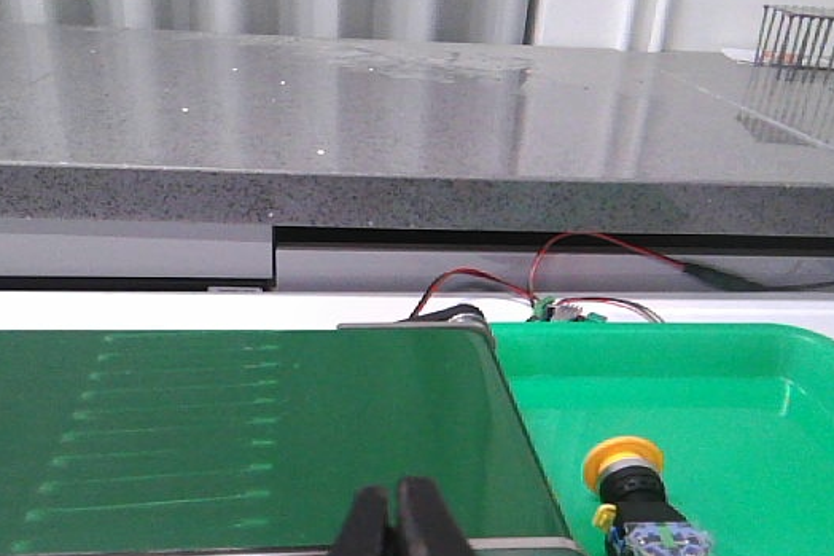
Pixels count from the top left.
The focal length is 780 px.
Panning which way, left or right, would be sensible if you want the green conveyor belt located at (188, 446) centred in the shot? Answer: left
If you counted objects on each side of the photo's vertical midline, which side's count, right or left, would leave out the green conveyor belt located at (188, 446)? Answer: right
